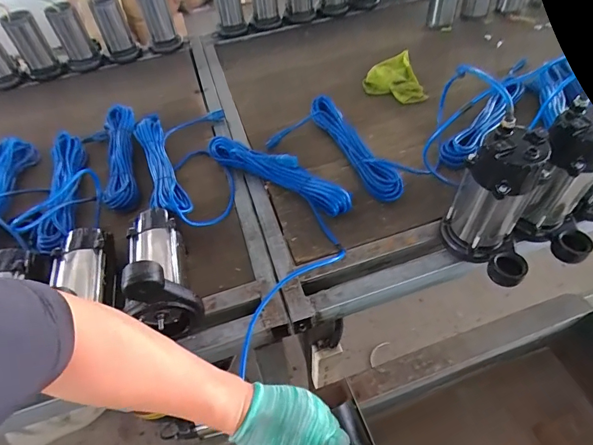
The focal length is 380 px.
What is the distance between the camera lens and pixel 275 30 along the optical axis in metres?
1.376

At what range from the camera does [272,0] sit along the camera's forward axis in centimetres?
148.1

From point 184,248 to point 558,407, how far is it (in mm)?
741

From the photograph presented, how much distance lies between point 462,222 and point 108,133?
914 millimetres

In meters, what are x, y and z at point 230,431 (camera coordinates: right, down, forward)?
(-0.076, 0.237, 0.436)

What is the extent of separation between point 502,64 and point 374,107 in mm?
435

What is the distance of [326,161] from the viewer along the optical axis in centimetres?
89.9

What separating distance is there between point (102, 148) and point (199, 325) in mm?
662

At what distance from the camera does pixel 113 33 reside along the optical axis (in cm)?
151.3

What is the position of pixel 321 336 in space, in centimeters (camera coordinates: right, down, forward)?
(4.9, 22.2, 74.5)

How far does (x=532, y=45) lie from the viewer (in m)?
1.218

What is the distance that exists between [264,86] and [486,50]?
0.705 metres

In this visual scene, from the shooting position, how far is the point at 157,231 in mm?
698

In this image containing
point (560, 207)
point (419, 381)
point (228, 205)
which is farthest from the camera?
point (228, 205)

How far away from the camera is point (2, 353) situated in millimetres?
253

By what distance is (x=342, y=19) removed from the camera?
1.465m

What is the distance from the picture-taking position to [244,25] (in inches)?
55.75

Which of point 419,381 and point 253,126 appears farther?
point 253,126

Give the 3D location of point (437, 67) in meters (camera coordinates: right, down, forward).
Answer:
(0.404, -0.441, 1.094)

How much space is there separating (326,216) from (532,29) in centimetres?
107.8

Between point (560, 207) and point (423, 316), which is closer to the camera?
point (560, 207)

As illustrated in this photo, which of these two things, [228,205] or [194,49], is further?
[194,49]

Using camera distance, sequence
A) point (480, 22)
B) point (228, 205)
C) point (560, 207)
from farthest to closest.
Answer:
point (480, 22) > point (228, 205) > point (560, 207)
